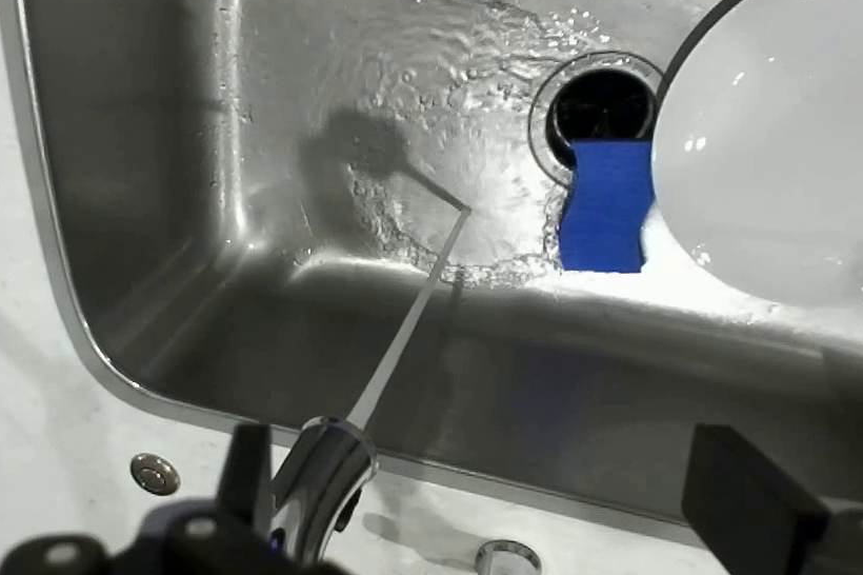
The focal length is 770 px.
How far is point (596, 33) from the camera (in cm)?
61.8
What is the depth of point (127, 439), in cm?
66.8
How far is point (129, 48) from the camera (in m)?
0.61
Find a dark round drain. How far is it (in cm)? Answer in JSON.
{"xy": [604, 103], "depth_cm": 64.4}
